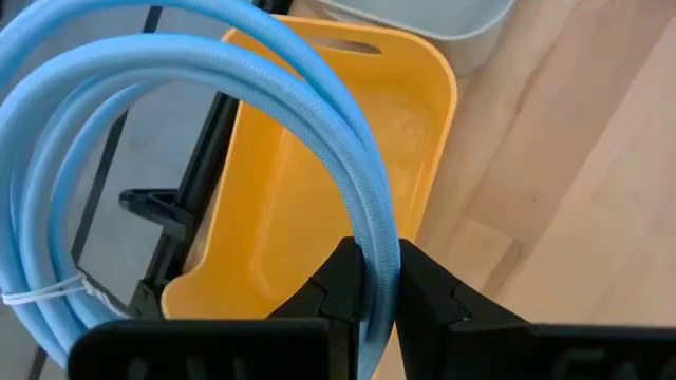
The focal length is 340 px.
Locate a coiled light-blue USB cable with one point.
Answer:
[316, 116]

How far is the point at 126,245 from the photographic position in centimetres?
148.3

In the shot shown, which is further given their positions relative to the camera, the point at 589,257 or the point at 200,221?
the point at 200,221

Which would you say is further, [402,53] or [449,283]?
[402,53]

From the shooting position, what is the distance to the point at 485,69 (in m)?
0.228

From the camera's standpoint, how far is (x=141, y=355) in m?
0.036

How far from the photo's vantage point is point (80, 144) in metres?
0.109

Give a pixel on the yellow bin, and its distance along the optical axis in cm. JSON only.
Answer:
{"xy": [285, 221], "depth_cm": 27.4}

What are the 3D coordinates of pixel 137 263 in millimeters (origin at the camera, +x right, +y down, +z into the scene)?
(-872, 301, 1455)

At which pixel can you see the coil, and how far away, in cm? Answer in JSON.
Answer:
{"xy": [372, 228], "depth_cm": 8.7}

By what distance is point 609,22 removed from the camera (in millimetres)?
204

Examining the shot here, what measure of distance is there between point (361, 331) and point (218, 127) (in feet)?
0.766

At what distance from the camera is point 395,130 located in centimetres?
24.3

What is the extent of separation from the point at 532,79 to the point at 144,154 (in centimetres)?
156.0

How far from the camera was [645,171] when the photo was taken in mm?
197

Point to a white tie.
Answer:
(53,290)

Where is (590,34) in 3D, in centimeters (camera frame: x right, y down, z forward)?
(15.3, -9.7, 20.7)

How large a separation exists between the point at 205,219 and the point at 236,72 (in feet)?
0.770

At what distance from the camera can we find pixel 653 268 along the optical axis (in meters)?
0.196

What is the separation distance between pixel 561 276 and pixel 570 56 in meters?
0.137

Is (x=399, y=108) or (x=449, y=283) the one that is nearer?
(x=449, y=283)
